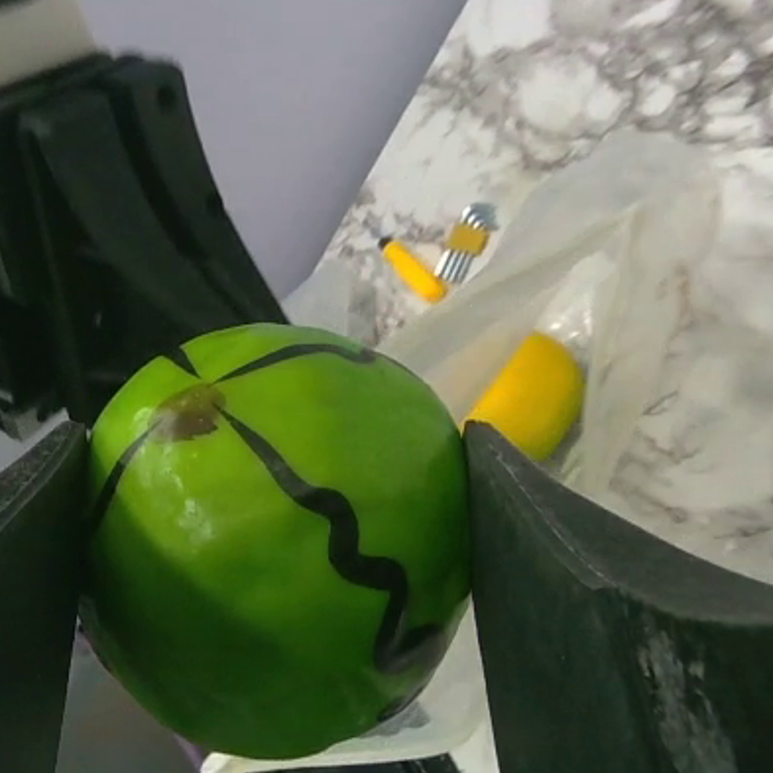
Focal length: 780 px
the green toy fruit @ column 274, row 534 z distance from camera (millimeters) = 111
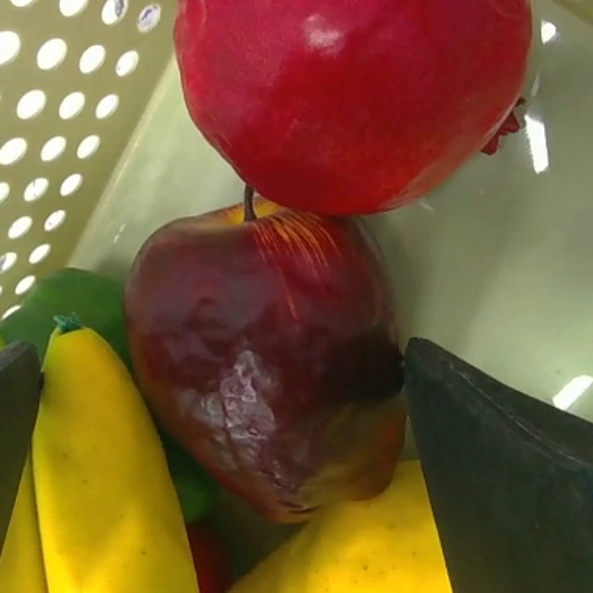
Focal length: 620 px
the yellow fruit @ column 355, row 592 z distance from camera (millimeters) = 158
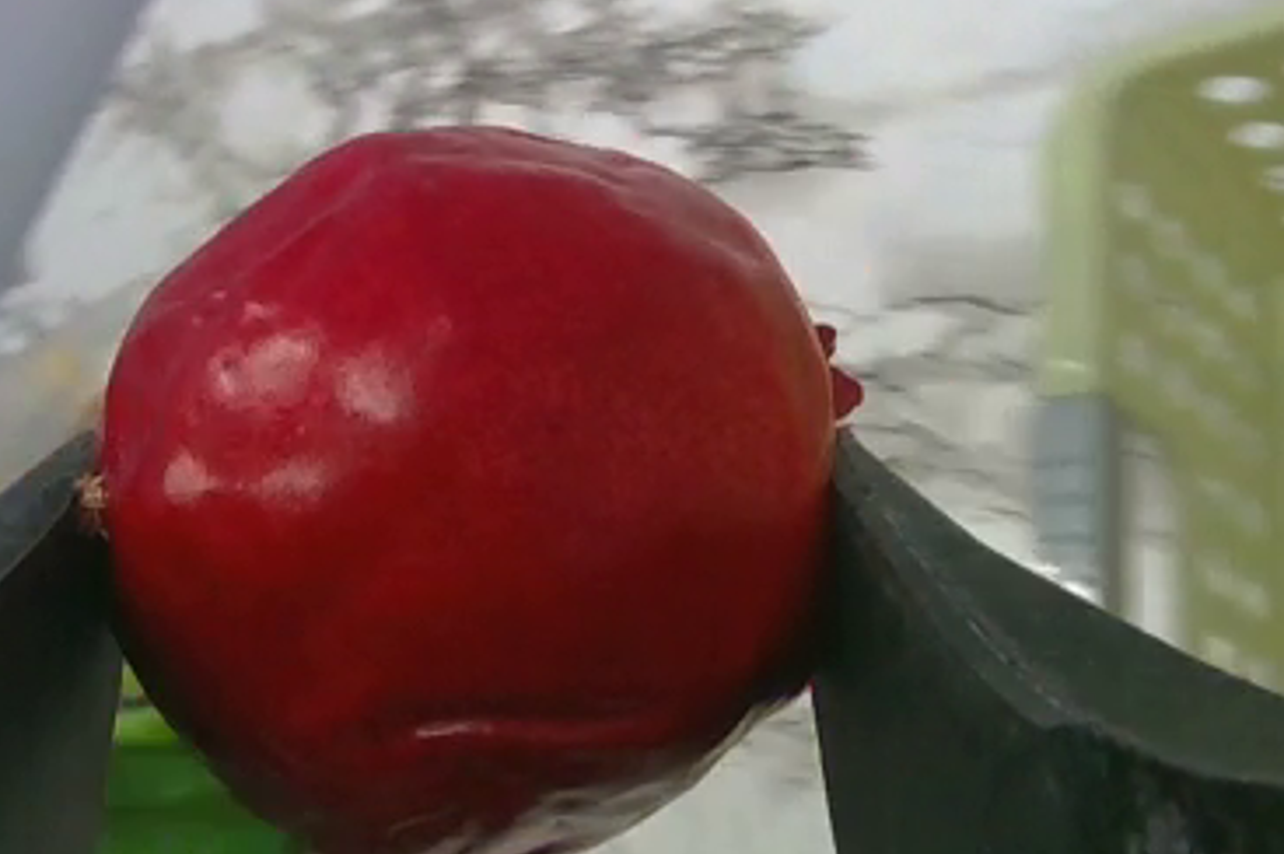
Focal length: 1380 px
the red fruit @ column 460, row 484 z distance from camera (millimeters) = 103
